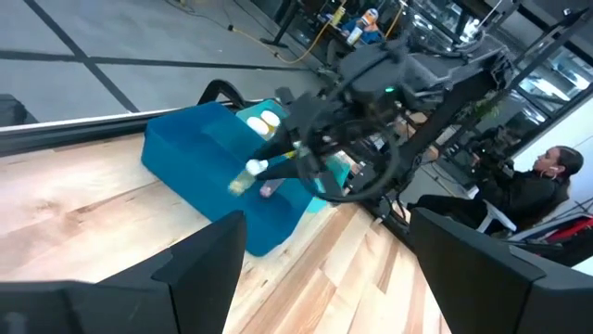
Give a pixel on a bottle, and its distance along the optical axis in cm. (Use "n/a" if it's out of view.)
x=243, y=178, 44.5 cm
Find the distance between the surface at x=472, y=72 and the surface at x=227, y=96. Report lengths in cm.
Roughly 49.5 cm.
